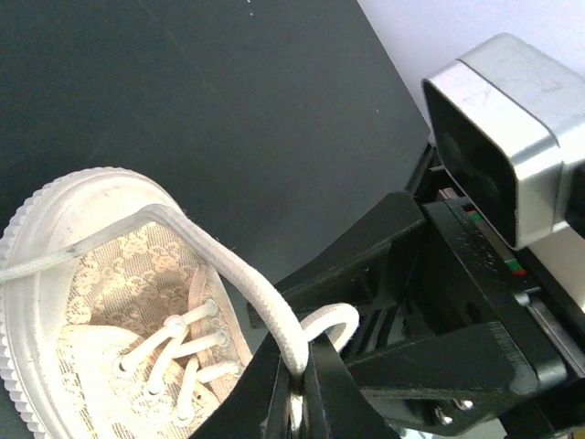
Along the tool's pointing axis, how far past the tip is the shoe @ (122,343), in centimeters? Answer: 3.8 cm
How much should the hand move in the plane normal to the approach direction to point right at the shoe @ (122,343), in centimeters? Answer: Left by 7.2 cm, down by 3.7 cm
